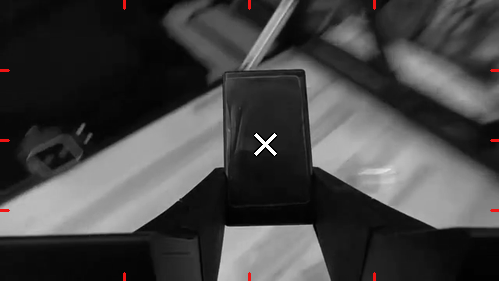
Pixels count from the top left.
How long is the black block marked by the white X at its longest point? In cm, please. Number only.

5.9

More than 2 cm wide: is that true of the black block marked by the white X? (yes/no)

Yes.

